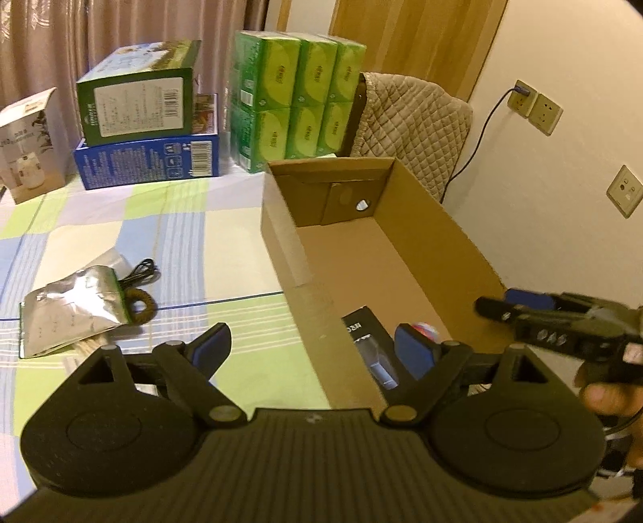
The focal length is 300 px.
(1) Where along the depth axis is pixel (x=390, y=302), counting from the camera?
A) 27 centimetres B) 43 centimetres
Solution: B
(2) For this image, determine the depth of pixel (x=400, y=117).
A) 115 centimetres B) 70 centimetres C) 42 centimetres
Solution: B
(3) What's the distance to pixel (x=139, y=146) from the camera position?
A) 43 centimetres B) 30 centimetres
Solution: A
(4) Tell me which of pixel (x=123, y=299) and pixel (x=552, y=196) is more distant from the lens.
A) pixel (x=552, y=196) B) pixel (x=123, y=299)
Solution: A
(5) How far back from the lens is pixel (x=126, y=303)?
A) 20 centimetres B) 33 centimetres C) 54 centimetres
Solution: B
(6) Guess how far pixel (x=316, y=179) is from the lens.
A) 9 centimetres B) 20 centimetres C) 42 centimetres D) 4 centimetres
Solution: C
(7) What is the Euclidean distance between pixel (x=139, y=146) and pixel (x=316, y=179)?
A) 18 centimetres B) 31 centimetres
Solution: B
